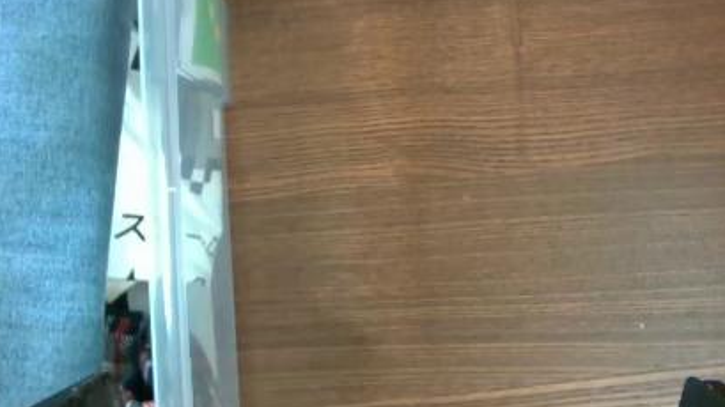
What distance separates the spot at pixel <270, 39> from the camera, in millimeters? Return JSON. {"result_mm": 334}
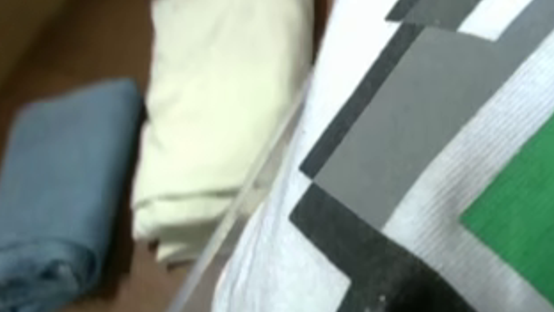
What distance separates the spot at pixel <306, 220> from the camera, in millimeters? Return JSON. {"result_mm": 73}
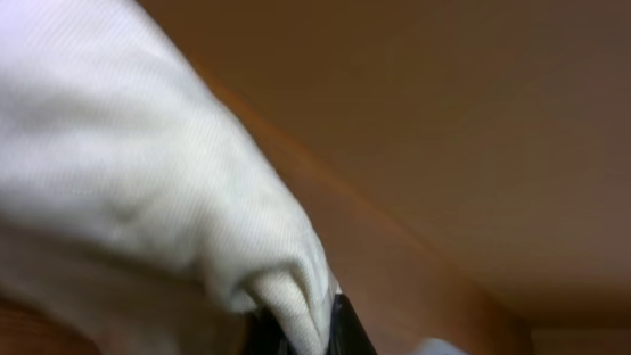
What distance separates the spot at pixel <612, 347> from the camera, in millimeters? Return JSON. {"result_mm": 886}
